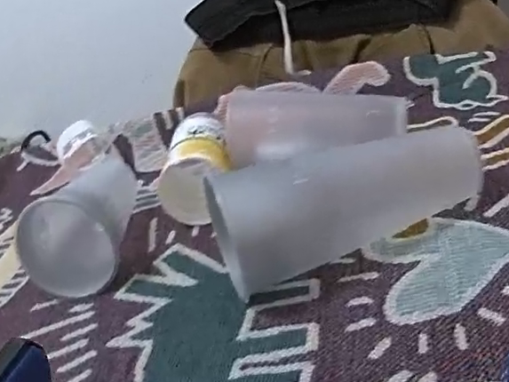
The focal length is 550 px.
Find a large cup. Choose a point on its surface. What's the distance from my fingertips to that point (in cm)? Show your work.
Where the fingertips would meet: at (283, 336), depth ~ 12.9 cm
Large cup: at (282, 220), depth ~ 32.5 cm
Ahead = object depth - fingertip depth = 32.5 - 12.9 = 19.6 cm
Right of the fingertips ~ 0.1 cm
Down from the fingertips ~ -1.5 cm
Distance = sqrt(ahead**2 + right**2 + down**2) = sqrt(19.6**2 + 0.1**2 + (-1.5)**2) = 19.7 cm
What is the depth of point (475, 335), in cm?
27.0
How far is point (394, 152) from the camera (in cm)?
36.4
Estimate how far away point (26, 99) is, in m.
2.04
